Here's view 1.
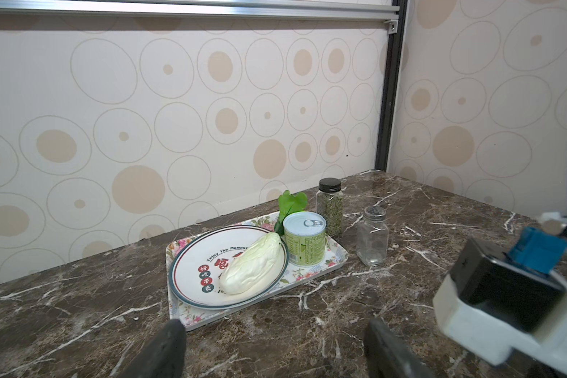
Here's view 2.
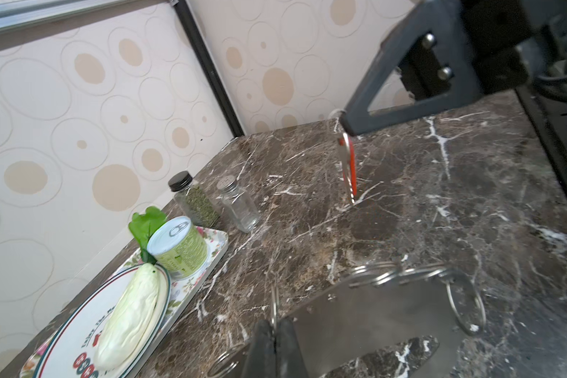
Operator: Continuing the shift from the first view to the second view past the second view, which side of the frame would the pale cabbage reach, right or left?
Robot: Left
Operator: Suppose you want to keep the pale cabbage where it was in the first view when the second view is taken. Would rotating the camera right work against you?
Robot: Yes
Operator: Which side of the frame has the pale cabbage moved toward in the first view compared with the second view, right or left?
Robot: Right
